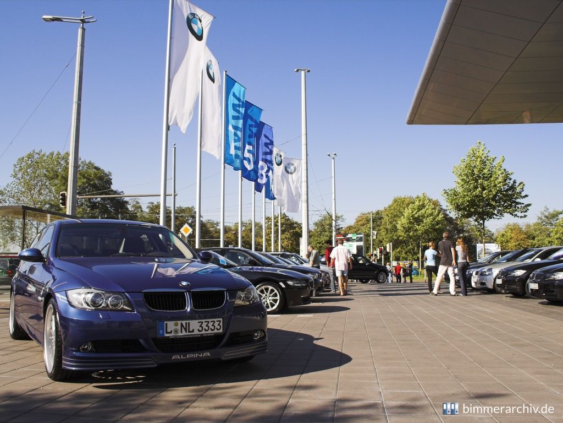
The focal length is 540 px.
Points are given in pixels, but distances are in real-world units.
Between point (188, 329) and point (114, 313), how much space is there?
65 cm

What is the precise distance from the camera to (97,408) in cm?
420

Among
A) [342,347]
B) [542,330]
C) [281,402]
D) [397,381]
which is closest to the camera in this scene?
[281,402]

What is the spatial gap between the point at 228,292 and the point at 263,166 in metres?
24.0

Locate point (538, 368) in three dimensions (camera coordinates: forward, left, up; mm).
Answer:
(5715, -2712, -1656)

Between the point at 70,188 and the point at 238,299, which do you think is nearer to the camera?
the point at 238,299

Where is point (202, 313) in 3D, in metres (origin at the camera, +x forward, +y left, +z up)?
(4.88, 0.72, -0.92)

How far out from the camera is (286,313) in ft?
39.3

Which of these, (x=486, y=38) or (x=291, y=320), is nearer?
(x=291, y=320)

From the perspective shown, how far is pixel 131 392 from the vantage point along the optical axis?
187 inches

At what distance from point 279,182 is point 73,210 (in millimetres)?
16401

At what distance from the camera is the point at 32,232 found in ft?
49.7

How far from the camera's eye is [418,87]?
54.7 ft

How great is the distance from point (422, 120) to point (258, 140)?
1013 centimetres

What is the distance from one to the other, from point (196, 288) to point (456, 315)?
7936 mm

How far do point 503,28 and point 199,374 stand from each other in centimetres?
1052

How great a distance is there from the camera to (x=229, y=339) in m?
5.08

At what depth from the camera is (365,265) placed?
33.3 metres

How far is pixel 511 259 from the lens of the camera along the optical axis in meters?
19.1

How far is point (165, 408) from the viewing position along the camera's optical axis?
4215 millimetres

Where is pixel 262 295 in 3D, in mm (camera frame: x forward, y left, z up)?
(11750, 411, -1819)

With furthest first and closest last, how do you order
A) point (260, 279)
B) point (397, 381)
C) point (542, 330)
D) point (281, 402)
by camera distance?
point (260, 279), point (542, 330), point (397, 381), point (281, 402)

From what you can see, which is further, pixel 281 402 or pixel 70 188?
pixel 70 188
